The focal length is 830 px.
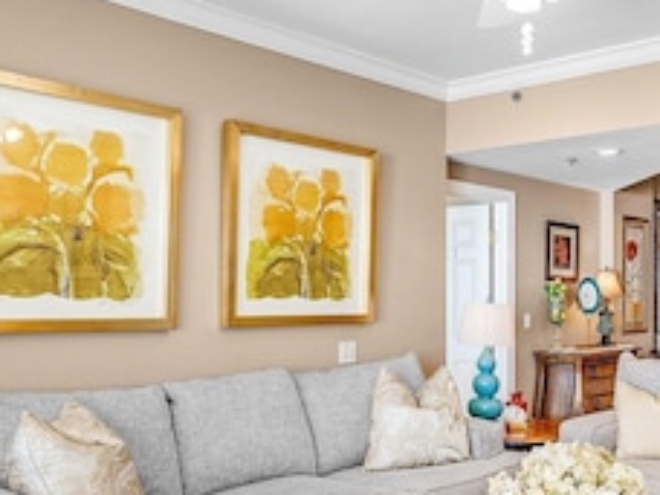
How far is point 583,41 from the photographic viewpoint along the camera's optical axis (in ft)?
14.0

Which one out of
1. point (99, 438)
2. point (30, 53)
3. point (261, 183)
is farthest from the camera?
point (261, 183)

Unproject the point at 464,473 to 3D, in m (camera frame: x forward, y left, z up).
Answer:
(3.67, -0.62, -1.03)

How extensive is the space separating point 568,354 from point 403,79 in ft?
7.95

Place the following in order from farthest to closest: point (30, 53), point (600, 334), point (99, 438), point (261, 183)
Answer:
1. point (600, 334)
2. point (261, 183)
3. point (30, 53)
4. point (99, 438)

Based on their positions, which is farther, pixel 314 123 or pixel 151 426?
pixel 314 123

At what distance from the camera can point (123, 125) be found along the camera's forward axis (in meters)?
3.82

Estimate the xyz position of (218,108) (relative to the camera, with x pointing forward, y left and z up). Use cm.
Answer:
(419, 51, 66)

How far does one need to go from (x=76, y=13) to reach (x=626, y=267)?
5.13 metres

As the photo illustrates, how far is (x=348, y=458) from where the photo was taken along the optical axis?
3914 mm

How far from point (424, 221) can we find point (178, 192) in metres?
1.72

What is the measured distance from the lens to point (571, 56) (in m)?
4.54

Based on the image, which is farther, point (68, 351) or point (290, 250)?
point (290, 250)

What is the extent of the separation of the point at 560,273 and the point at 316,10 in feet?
10.7

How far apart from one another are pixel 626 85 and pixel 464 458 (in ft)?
7.15

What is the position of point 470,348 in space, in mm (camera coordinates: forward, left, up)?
(6201, -1094, -780)

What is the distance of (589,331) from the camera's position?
6549 millimetres

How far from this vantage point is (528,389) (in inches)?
237

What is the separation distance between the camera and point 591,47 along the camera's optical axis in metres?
4.36

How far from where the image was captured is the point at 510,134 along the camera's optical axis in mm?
4940

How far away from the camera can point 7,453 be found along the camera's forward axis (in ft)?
9.93

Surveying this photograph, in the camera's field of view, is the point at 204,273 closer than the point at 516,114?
Yes

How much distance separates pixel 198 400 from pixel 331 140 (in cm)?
170
